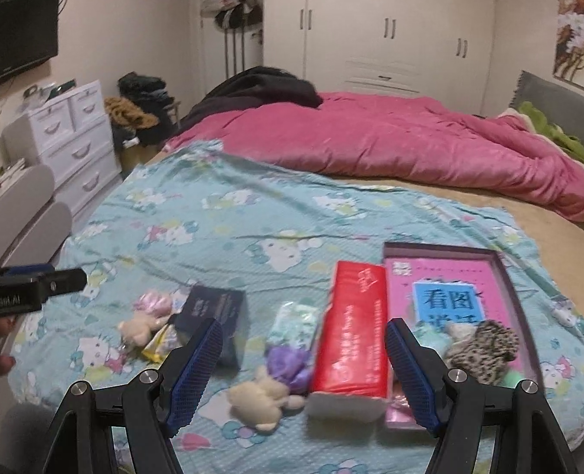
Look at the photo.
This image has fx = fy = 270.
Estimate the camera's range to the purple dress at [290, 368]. 26.2 centimetres
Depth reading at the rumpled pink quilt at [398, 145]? 65.0 centimetres
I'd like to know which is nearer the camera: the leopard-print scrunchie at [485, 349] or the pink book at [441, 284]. the leopard-print scrunchie
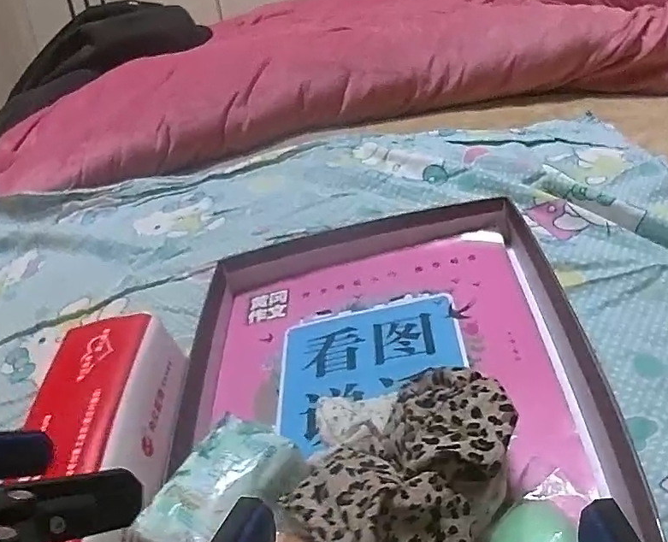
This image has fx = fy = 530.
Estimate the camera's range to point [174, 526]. 20.1 centimetres
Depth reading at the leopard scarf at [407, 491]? 17.9 centimetres
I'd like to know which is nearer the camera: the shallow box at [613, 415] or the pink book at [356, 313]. the shallow box
